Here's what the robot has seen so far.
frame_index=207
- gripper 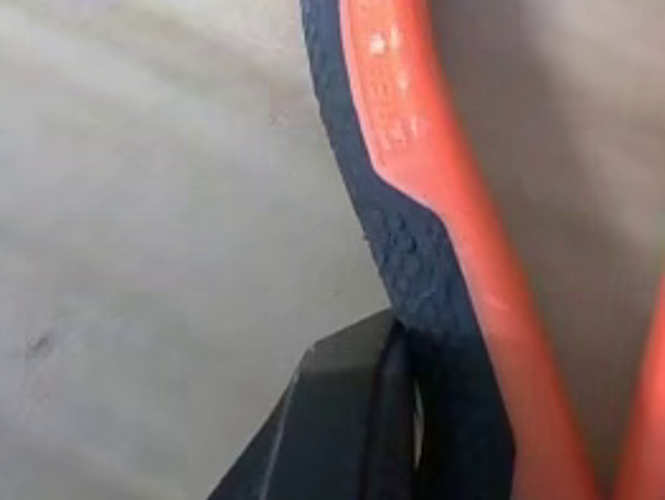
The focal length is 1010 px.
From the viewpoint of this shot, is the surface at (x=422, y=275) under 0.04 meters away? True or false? False.
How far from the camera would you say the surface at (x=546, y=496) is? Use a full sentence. The distance between the lens and the surface at (x=546, y=496) is 0.082 meters.
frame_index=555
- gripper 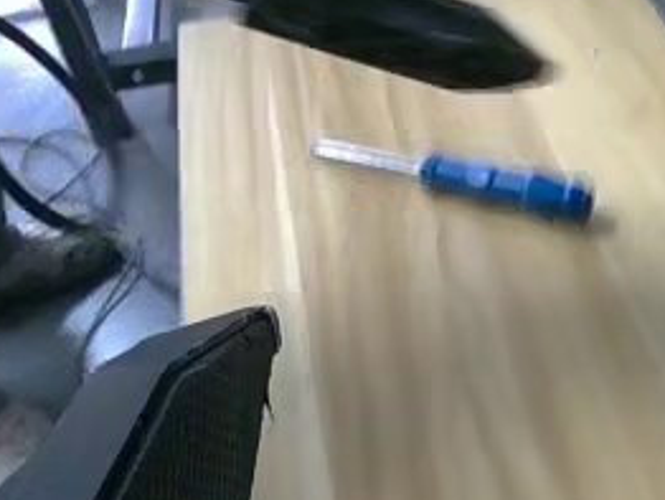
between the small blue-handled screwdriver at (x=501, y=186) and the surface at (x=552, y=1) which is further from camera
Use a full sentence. Of the small blue-handled screwdriver at (x=501, y=186) and the surface at (x=552, y=1), the camera is farther from the surface at (x=552, y=1).
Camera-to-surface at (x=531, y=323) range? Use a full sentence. The surface at (x=531, y=323) lies at roughly 0.406 meters from the camera.
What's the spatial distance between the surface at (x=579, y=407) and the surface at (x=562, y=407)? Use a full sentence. Measured in 3D, the distance from the surface at (x=579, y=407) to the surface at (x=562, y=407) is 0.007 meters.
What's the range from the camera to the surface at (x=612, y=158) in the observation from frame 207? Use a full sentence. The depth of the surface at (x=612, y=158) in the observation from frame 207 is 0.104 meters.
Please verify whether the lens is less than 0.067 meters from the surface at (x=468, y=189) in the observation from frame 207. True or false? False.
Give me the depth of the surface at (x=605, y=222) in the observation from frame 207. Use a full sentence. The estimated depth of the surface at (x=605, y=222) in the observation from frame 207 from the camera is 0.103 meters.
